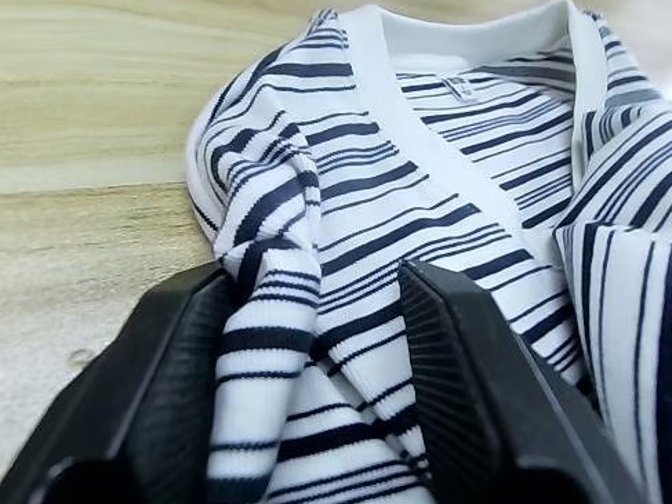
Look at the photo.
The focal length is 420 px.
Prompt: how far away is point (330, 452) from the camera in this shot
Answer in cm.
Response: 8.1 cm.

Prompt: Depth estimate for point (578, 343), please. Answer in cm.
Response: Somewhere near 10.9 cm.

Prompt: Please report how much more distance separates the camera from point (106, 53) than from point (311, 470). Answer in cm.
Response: Estimated 4.7 cm.

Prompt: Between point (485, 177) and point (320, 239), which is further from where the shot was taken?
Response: The farther one is point (485, 177).

